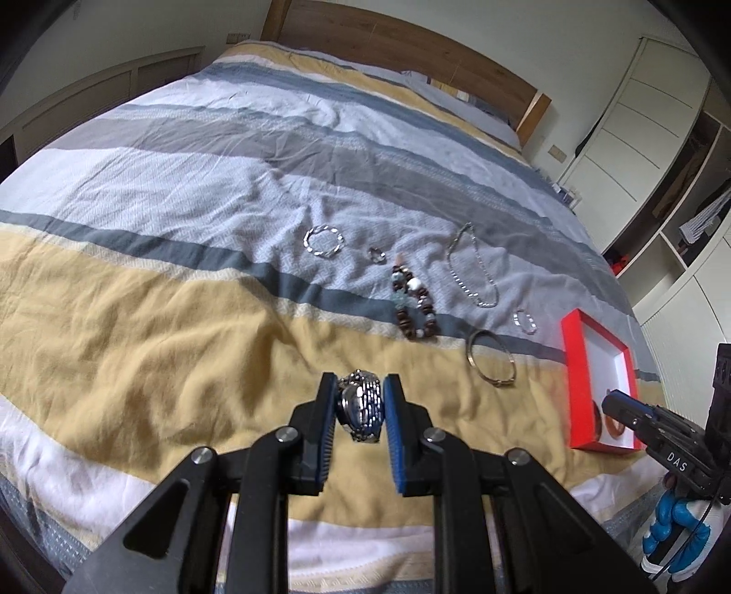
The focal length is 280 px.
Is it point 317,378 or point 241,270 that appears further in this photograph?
point 241,270

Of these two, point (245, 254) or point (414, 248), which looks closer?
point (245, 254)

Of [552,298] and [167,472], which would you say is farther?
[552,298]

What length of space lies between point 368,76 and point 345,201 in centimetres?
116.6

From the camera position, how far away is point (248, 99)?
0.523m

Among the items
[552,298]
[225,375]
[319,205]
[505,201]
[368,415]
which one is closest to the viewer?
[368,415]

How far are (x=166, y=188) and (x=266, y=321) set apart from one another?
229mm

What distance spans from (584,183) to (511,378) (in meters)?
2.079

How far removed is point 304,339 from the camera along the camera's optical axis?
8.28 inches

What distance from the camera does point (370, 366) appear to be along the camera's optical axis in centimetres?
21.9

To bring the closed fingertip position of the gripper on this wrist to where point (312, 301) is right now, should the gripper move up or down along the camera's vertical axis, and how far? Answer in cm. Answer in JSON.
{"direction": "up", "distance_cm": 4.0}

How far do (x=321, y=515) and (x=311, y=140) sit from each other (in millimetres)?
519

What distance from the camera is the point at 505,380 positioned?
259mm

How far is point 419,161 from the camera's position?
0.529 meters

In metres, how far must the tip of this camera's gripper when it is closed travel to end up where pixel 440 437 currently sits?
0.061

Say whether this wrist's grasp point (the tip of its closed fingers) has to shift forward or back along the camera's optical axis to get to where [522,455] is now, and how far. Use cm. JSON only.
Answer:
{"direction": "back", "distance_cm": 7.0}

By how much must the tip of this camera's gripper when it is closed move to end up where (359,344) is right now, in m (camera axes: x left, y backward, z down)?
(0.001, -0.098, -0.005)

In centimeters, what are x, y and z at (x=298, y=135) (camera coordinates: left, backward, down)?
(11.5, -43.2, -31.4)

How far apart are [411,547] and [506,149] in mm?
1578

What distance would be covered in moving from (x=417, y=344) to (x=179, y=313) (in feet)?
0.661

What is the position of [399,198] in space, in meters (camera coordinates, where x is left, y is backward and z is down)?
(-0.056, -0.388, -0.161)

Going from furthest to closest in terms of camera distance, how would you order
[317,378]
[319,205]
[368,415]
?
[319,205] > [317,378] > [368,415]

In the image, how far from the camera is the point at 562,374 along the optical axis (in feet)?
0.972

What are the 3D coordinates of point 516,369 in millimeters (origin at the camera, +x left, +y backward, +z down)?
(-174, -275, 69)

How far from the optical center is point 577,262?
54.6cm

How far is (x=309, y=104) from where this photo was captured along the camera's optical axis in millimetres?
592

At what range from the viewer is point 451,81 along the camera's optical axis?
1.222m
